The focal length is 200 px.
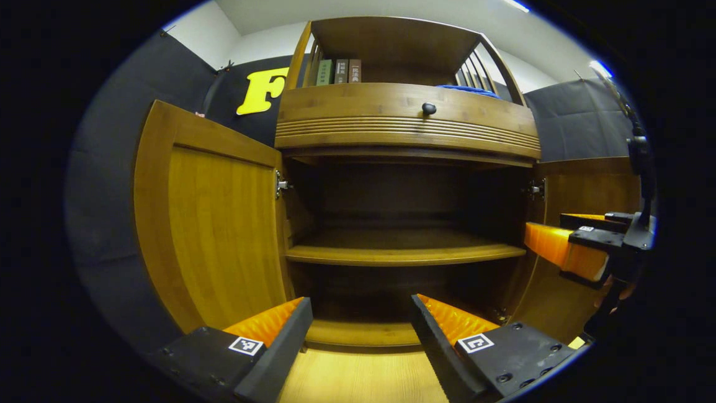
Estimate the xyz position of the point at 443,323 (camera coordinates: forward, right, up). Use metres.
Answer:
(0.090, 0.052, -0.084)

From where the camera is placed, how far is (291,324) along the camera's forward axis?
0.097 m

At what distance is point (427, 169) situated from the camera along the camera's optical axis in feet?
2.221

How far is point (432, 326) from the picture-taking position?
0.294 feet

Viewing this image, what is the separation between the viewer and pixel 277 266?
329 mm

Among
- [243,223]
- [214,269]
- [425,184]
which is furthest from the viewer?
[425,184]

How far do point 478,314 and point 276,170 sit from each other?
2.330ft

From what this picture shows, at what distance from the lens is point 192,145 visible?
0.404ft

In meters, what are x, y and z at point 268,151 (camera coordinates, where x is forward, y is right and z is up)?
(0.292, -0.145, 0.093)

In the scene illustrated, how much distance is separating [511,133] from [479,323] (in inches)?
16.11

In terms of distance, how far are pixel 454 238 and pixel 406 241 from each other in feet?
0.473

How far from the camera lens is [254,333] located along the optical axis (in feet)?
0.257

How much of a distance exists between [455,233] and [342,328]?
18.27 inches

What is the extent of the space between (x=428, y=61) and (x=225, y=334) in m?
0.987

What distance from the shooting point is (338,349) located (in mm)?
410

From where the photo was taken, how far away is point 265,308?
0.254 meters

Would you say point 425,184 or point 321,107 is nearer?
point 321,107

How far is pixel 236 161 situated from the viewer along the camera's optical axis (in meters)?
0.207

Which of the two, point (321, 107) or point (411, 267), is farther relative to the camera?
point (411, 267)

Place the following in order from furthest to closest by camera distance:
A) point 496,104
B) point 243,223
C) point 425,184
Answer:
1. point 425,184
2. point 496,104
3. point 243,223

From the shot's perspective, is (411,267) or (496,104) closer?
(496,104)

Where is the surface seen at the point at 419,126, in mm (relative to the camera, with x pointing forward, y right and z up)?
(317, 109, 152)

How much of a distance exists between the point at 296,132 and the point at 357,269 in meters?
0.597
